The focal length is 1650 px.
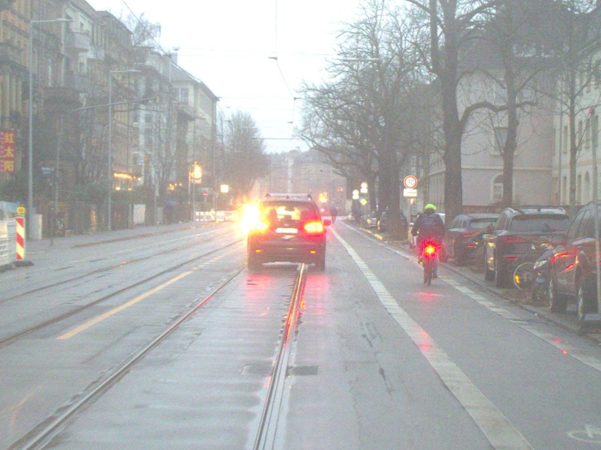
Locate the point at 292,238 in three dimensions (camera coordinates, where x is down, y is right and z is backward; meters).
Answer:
(0.31, -0.20, -37.95)

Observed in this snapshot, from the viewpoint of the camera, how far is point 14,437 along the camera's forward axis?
35.4ft

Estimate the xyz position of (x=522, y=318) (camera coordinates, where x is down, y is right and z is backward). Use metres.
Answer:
(1.46, 3.48, -25.82)

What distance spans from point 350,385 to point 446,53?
133 feet

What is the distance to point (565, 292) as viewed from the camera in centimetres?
2639

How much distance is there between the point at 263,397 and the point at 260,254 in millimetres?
24721

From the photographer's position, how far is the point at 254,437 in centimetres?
1104

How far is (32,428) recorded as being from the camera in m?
11.1

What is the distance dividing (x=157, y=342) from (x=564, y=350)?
198 inches

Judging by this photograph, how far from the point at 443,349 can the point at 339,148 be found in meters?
56.7

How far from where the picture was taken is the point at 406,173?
75.3 metres

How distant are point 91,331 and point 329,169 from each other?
185ft

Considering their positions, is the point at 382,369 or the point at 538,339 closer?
the point at 382,369

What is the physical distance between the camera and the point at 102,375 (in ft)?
48.3

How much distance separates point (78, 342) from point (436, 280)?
17820 millimetres

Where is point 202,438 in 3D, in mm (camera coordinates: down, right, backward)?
(1400, -649, -10868)

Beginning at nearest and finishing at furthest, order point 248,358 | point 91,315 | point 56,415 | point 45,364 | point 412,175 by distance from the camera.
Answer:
point 56,415 < point 45,364 < point 248,358 < point 91,315 < point 412,175

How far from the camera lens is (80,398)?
42.7 ft

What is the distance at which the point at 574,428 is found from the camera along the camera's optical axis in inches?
476

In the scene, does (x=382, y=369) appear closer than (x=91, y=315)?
Yes

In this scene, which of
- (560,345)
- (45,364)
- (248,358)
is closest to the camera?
(45,364)

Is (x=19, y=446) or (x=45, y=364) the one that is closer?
(x=19, y=446)

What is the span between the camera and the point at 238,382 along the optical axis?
14629mm
